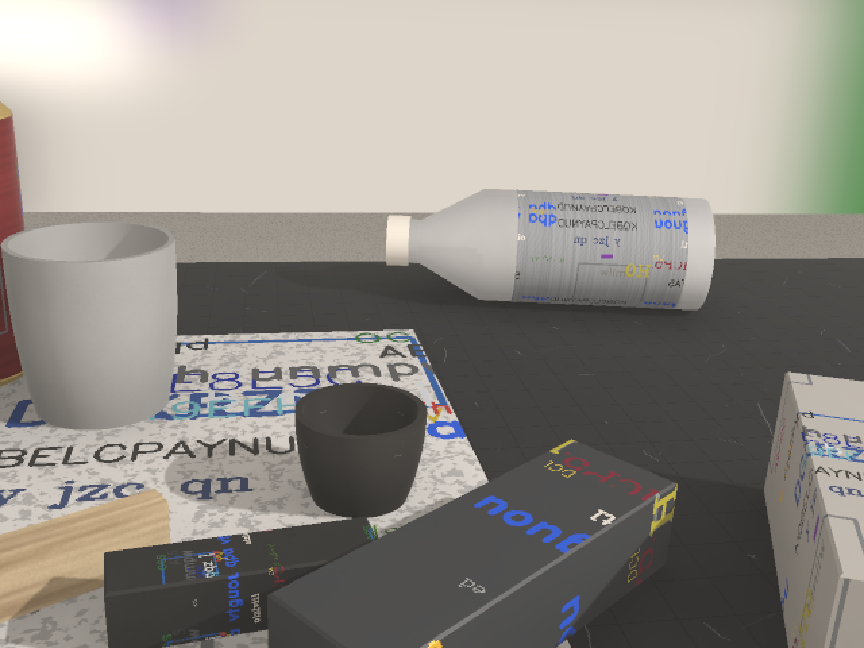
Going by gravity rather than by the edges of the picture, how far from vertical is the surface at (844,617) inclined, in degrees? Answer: About 0°
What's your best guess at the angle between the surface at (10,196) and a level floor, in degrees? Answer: About 90°
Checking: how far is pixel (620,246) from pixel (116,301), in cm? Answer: About 28 centimetres
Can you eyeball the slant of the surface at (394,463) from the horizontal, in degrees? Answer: About 84°
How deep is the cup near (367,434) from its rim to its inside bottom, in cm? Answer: About 3 centimetres
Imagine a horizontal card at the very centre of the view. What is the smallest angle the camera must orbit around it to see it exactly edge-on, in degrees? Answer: About 20°
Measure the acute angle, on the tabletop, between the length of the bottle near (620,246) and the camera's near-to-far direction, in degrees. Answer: About 89°
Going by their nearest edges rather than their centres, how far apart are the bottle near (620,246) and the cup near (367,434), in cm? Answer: About 19 centimetres
